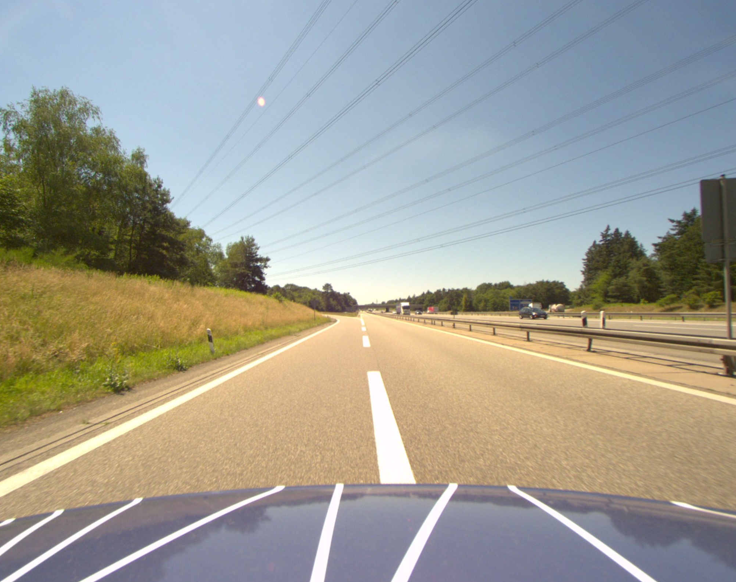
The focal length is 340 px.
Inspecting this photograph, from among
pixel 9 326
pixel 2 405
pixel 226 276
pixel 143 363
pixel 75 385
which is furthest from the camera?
pixel 226 276

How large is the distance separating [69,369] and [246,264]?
47842mm

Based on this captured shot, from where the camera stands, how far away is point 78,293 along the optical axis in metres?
11.2

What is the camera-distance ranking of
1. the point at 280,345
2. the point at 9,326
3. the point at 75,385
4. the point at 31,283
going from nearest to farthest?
the point at 75,385 → the point at 9,326 → the point at 31,283 → the point at 280,345

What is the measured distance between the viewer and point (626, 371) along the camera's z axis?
8458 mm

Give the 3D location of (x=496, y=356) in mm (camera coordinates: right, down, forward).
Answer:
(4196, 2202, 11419)

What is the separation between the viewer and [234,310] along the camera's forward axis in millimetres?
23616

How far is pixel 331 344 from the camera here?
1642 cm

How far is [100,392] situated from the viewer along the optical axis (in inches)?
234

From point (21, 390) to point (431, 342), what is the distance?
1438 cm

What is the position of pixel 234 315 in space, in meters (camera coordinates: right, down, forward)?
(-9.02, 1.67, 21.70)

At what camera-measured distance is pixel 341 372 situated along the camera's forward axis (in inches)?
355

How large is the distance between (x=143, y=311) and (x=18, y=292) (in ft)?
13.0

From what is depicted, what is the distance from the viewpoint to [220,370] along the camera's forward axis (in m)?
9.43

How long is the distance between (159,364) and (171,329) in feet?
10.7

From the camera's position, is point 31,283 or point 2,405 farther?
point 31,283

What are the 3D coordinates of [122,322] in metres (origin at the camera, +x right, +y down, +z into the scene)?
(-8.16, 1.02, 10.34)

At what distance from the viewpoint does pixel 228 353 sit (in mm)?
12213

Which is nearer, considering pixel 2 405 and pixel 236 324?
pixel 2 405

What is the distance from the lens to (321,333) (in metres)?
24.6

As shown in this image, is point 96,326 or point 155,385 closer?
point 155,385

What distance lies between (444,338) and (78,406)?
15.7 m

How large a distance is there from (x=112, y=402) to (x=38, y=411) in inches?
42.9
